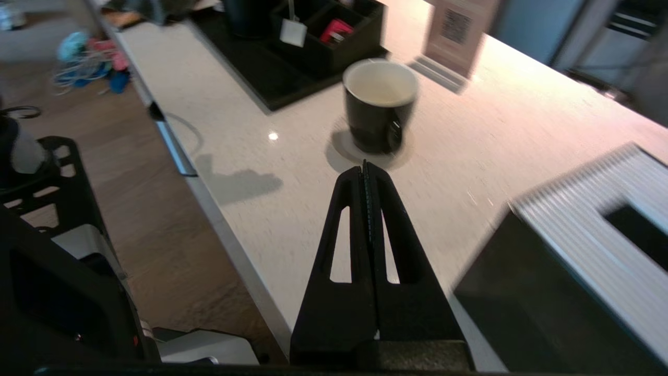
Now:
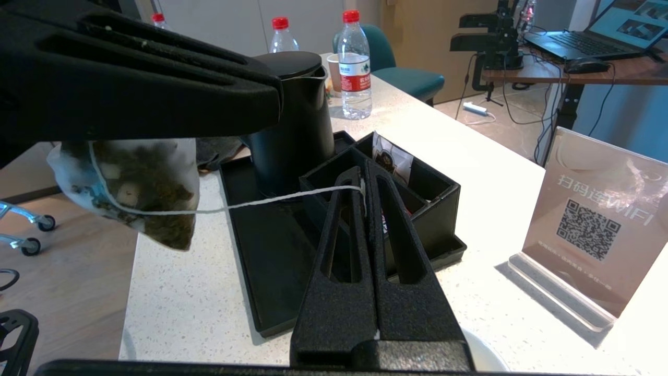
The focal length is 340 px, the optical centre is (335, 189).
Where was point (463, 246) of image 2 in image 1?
[387, 52]
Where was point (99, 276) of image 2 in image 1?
hidden
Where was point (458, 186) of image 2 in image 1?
[385, 6]
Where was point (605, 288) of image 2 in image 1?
[463, 62]
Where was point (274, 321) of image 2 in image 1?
[276, 102]
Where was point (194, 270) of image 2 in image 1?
[203, 86]
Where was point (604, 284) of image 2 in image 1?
[463, 60]
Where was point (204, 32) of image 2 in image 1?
out of view
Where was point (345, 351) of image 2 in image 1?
on the gripper
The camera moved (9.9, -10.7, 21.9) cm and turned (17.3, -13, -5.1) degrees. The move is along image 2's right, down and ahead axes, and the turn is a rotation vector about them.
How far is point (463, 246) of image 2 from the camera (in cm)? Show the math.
Match in image 1: (387, 52)
Lens distortion: small
Corrected for the turn = (387, 52) rotated by (-17.3, 13, 5.1) degrees = (472, 165)
Disparity in y = 165 - 246 = -81 px
Pixels from centre = 165 - 189 = -24 px
Depth = (focal length × move down - pixels from centre × move ahead) / disparity = (340 × (-10.7) - (-24) × 21.9) / (-81) = (-3638 - (-525.6)) / (-81) = -3112.4 / (-81) = 38.4 cm
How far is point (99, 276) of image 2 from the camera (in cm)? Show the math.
Match in image 1: hidden, so can't triangulate
Depth by eye ≈ 168.0 cm
